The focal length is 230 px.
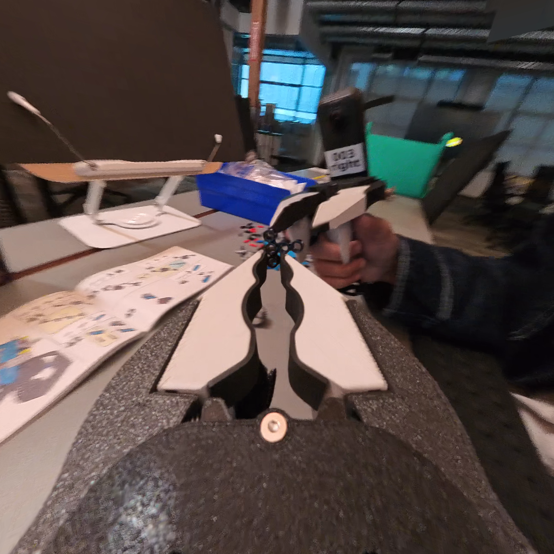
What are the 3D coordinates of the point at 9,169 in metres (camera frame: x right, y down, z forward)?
(-2.688, -1.077, 2.335)

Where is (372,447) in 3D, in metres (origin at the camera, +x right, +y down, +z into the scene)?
(0.020, 0.035, 0.048)

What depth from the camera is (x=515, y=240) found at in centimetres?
308.8

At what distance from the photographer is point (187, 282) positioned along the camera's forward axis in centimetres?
34.8

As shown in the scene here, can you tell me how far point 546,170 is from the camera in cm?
259.4

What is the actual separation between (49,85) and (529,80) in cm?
718.1

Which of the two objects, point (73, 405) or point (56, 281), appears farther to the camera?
point (56, 281)

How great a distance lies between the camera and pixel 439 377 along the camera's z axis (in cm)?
25.2

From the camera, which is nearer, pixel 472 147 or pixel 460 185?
pixel 460 185

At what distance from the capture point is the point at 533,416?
0.788ft

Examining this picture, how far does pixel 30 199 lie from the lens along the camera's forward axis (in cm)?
196.7

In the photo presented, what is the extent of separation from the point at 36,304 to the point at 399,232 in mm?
820

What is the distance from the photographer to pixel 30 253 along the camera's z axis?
357mm

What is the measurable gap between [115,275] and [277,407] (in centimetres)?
27.8

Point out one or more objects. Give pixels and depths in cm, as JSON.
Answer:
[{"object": "table", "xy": [36, 240], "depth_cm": 39.1}]

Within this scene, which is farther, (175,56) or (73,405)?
(175,56)

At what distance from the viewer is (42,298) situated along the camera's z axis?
0.268 meters

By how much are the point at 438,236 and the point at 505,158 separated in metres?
3.397
